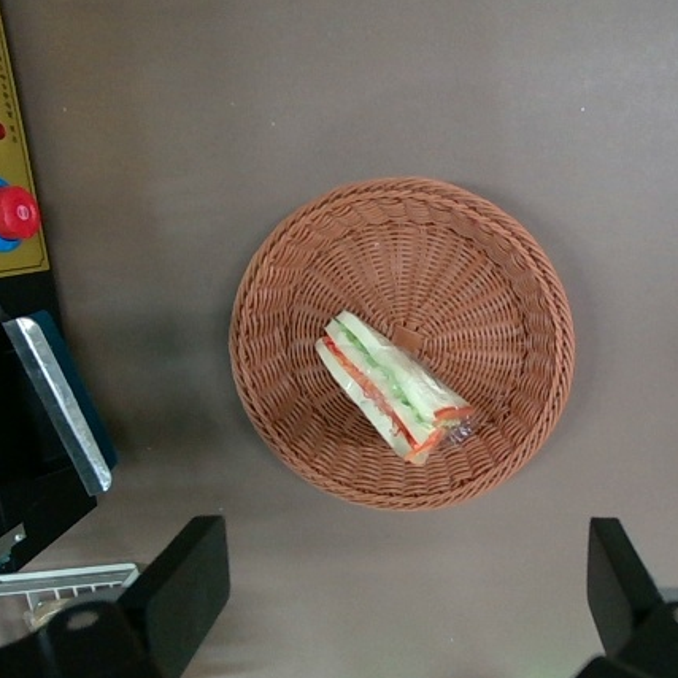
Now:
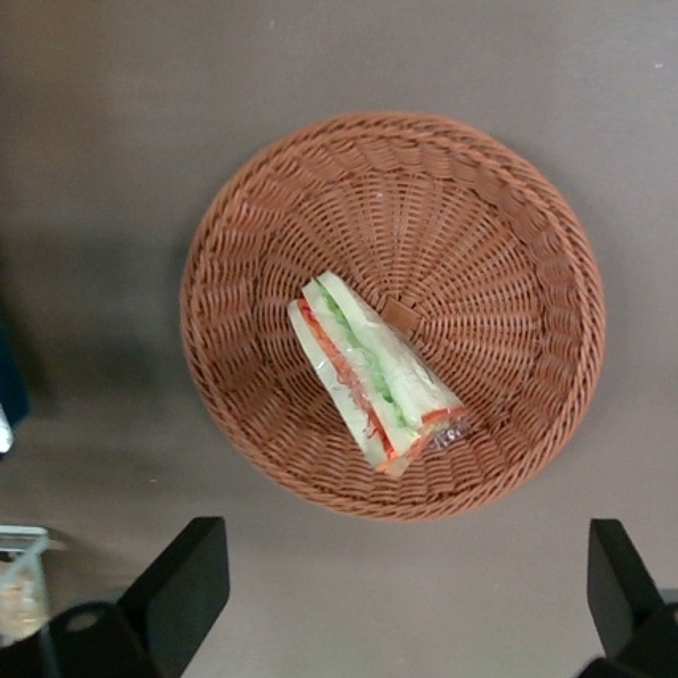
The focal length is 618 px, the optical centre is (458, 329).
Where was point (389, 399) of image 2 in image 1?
[407, 403]
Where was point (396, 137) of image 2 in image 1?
[383, 197]
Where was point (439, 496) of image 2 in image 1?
[460, 483]
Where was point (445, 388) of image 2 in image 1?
[452, 392]
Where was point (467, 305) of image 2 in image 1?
[460, 322]
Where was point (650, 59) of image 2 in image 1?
[575, 105]
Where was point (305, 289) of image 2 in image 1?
[327, 328]
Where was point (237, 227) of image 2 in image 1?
[267, 286]
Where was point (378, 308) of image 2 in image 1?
[388, 335]
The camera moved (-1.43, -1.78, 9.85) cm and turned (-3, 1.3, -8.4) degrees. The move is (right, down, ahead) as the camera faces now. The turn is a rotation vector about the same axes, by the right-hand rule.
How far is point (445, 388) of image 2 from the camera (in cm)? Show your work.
Same point in image 1: (452, 392)
Lens distortion: small
Corrected for the turn = (452, 392) rotated by (3, -1.3, 8.4) degrees = (431, 357)
Shift in y = 357 − 388 = -31 px
Pixels from centre = 357 − 329 = 28 px
Depth = (focal length × move down − pixels from centre × move ahead) ÷ shift = (618 × (-1.78) − 28 × 9.85) ÷ (-31) = (-1100.04 − 275.8) ÷ (-31) = -1375.84 ÷ (-31) = 44.4 cm
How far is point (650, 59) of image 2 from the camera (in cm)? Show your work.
Same point in image 1: (575, 105)
Lens distortion: small
Corrected for the turn = (575, 105) rotated by (3, -1.3, 8.4) degrees = (597, 88)
Shift in x = 597 − 650 = -53 px
Pixels from centre = 597 − 458 = 139 px
Depth = (focal length × move right − pixels from centre × move ahead) ÷ shift = (618 × (-1.43) − 139 × 9.85) ÷ (-53) = (-883.74 − 1369.15) ÷ (-53) = -2252.89 ÷ (-53) = 42.5 cm
